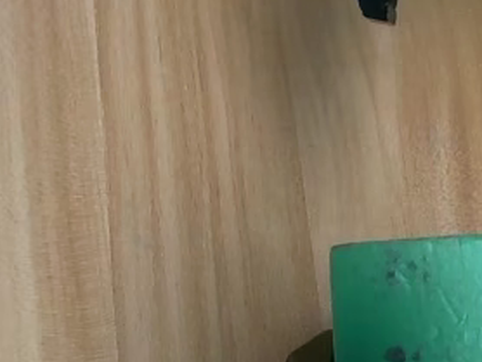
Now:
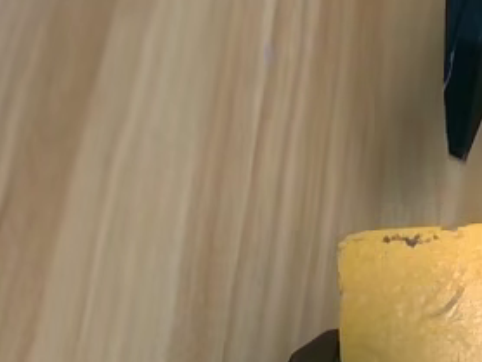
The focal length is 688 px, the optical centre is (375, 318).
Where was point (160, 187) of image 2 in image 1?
out of view
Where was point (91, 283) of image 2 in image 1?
out of view
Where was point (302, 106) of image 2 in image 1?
out of view
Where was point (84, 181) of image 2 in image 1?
out of view
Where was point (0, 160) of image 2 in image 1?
out of view
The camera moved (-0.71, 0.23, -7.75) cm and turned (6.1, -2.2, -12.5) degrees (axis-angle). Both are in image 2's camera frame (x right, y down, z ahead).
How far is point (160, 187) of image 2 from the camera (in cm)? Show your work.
Match in image 1: out of view, so can't triangulate
Estimated depth ≈ 29.0 cm
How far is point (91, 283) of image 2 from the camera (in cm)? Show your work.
Match in image 1: out of view, so can't triangulate
Estimated depth ≈ 27.9 cm
